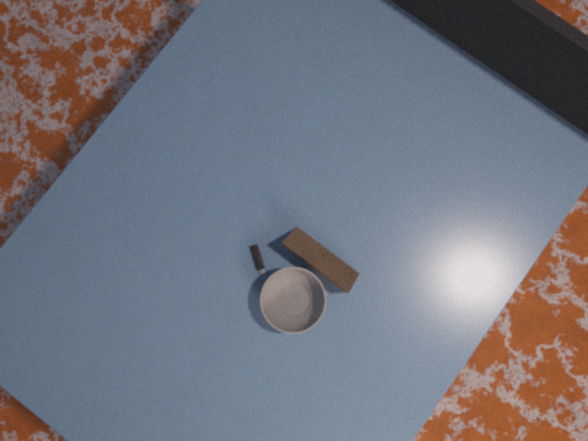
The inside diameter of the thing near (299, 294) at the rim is 10 cm.
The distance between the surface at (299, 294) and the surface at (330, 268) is 7 cm.
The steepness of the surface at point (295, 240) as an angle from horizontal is 55°.
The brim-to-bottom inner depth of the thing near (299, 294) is 4 cm.
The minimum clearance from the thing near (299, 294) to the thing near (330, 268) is 1 cm.
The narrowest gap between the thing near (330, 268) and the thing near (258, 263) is 4 cm.
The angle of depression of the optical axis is 83°.
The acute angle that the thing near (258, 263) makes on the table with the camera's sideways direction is 72°.
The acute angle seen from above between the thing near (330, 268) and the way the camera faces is 50°.
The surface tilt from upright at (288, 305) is 90°.
